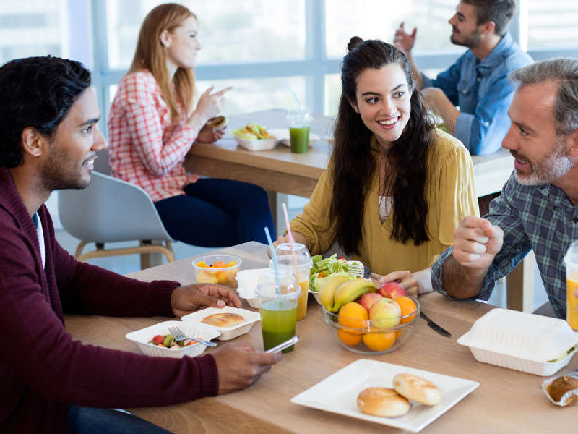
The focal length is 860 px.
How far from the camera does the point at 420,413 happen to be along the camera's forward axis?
51.0 inches

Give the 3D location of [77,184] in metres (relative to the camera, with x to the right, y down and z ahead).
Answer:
(-0.41, -0.06, 1.70)

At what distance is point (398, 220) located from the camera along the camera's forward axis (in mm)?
2322

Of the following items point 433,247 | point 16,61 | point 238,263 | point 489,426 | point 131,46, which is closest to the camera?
point 489,426

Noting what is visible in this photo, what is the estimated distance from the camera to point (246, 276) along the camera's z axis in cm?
186

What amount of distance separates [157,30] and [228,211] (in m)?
0.78

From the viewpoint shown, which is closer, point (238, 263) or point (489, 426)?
point (489, 426)

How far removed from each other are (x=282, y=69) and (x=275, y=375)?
405 cm

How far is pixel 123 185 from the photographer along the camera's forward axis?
3142mm

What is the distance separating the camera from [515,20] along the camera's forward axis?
5771 mm

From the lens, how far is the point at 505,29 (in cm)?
375

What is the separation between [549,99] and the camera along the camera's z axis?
1749 millimetres

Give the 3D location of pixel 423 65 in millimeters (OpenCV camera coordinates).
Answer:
(893, -1010, 5668)

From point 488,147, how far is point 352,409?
7.00 ft

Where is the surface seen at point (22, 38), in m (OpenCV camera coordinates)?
(-1.47, -0.99, 4.84)

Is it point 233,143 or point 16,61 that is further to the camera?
point 233,143

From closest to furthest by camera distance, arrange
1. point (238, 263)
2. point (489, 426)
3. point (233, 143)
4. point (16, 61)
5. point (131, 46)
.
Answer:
1. point (489, 426)
2. point (16, 61)
3. point (238, 263)
4. point (233, 143)
5. point (131, 46)

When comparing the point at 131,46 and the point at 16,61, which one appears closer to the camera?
the point at 16,61

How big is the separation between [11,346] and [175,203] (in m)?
2.03

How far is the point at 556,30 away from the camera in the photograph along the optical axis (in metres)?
5.92

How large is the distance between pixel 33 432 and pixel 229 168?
6.82 feet

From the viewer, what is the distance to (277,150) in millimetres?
3419

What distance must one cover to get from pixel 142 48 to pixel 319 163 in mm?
920
